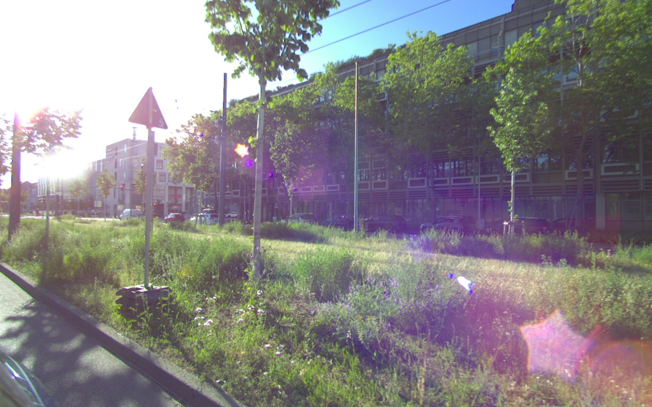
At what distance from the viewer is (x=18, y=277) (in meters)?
7.19

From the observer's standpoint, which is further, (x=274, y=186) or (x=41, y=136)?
(x=274, y=186)

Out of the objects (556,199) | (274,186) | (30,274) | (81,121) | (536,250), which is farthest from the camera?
(274,186)

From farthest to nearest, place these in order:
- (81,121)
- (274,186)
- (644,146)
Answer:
(274,186)
(644,146)
(81,121)

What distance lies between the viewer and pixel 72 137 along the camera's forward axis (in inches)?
466

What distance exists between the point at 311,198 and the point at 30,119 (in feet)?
135

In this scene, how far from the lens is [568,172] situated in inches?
1252

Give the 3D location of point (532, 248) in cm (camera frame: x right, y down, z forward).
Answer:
(606, 127, 1086)

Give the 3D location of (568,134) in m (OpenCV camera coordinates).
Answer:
(17.86, -4.95, 27.26)

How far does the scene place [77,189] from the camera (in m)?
45.9

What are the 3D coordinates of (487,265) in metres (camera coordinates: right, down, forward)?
(4.00, 1.49, 9.18)

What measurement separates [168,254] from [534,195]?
111ft

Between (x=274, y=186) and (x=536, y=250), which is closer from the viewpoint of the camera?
(x=536, y=250)

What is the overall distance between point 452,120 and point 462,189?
9340 millimetres

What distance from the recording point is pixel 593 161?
3173cm

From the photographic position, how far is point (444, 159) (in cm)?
3901

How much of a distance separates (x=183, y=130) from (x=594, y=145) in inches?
2021

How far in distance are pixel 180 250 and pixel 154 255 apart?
623 millimetres

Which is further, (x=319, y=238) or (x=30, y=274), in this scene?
(x=319, y=238)

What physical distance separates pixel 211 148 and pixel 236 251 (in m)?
46.6

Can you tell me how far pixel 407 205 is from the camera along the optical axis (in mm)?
43175

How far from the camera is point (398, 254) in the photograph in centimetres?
1116

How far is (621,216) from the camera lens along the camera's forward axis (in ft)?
92.9
